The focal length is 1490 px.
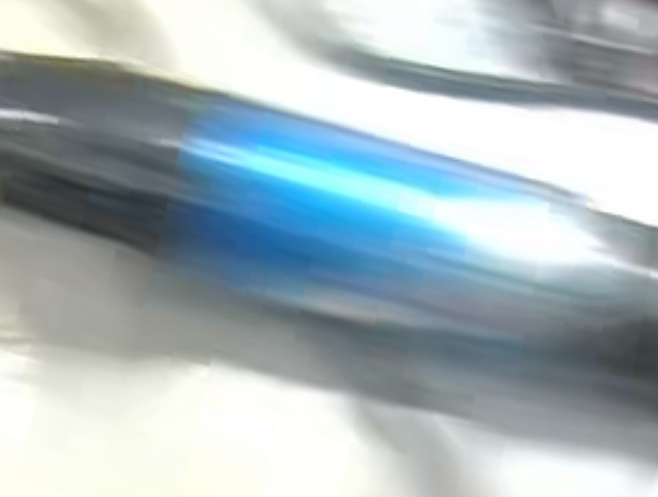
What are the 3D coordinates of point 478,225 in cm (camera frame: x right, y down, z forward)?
(3.0, -0.5, 30.0)

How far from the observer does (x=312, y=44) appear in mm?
354

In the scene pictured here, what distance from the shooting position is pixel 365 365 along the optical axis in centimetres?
31.2

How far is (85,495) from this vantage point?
314mm

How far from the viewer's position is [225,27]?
0.356 metres

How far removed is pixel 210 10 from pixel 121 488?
0.116m

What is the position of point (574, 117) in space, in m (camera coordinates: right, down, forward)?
(0.057, -0.031, 0.344)

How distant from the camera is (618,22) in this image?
34.2cm

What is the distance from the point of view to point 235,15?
0.356m

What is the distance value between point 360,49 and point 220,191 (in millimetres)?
64

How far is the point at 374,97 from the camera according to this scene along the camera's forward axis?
1.150 ft

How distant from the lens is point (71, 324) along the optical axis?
319 millimetres

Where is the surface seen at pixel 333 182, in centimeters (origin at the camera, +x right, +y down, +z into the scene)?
(0.1, -1.4, 30.7)

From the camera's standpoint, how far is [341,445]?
0.311 meters
